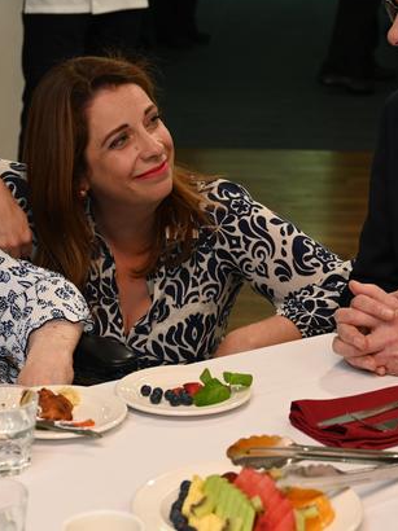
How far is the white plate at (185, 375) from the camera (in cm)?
251.2
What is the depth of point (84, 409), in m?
2.436
